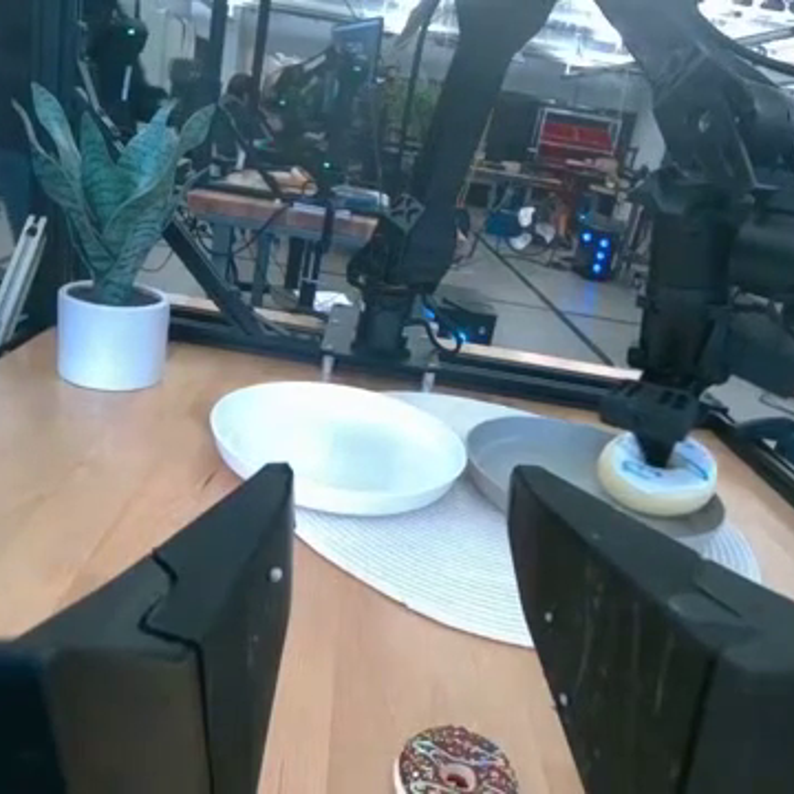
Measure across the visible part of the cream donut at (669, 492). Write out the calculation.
Actual span ≈ 8.7 cm
Edges: (597, 470), (716, 482)
Apparent span = √((716 - 597)² + (482 - 470)²) = 120 px
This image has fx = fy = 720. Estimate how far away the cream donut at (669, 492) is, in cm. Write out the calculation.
Distance from the camera = focal length · actual span / apparent span = 720 · 8.7 / 120 = 52.2 cm
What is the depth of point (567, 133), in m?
4.10
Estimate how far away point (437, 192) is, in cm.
68.1
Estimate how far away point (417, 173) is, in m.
0.69
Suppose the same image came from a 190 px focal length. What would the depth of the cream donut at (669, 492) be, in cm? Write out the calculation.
Distance from the camera = focal length · actual span / apparent span = 190 · 8.7 / 120 = 13.8 cm
